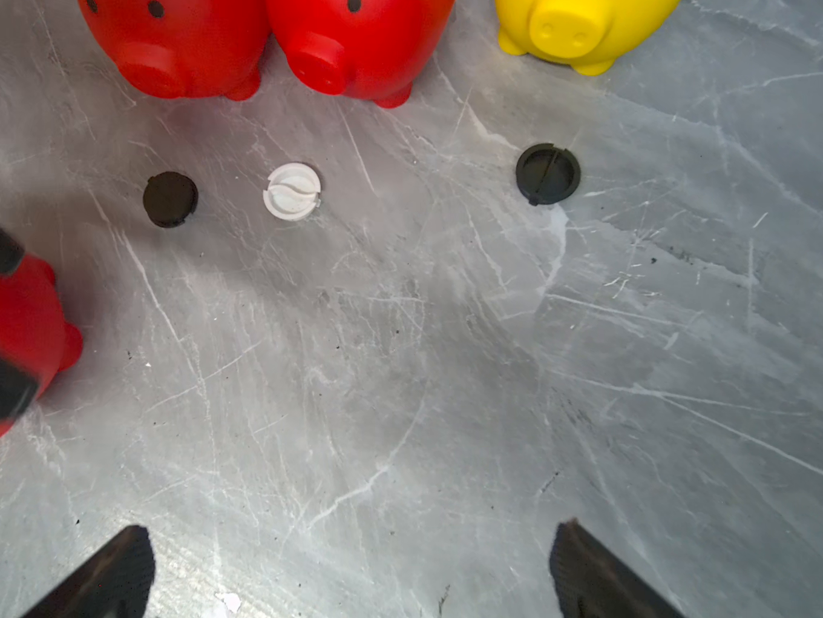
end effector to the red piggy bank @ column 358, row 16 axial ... 0.167 m.
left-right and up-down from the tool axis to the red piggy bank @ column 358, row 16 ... Right by 0.001 m; up by 0.119 m.
